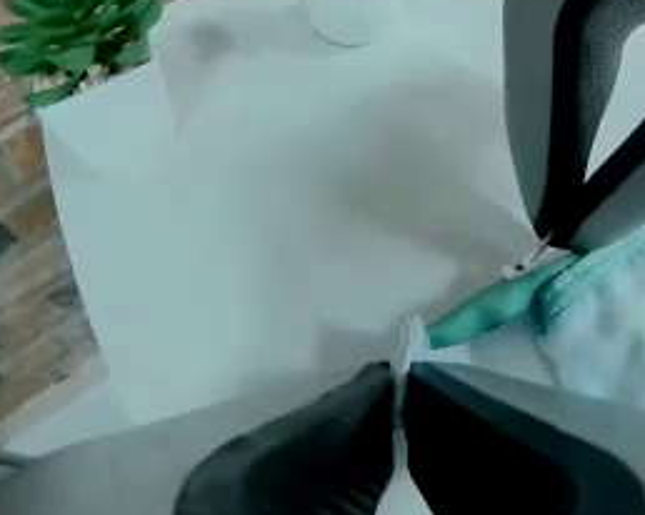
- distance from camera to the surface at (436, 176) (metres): 0.152
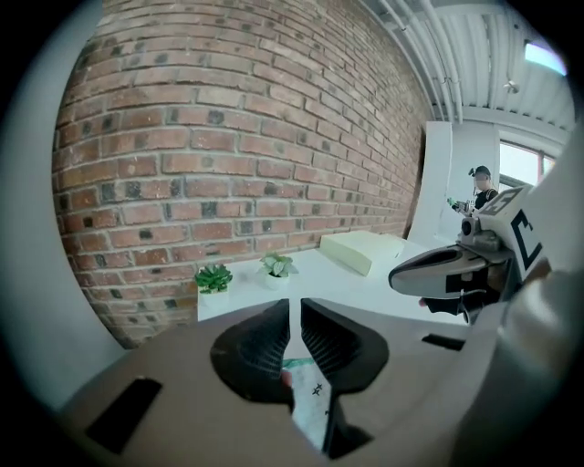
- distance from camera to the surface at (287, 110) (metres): 0.336
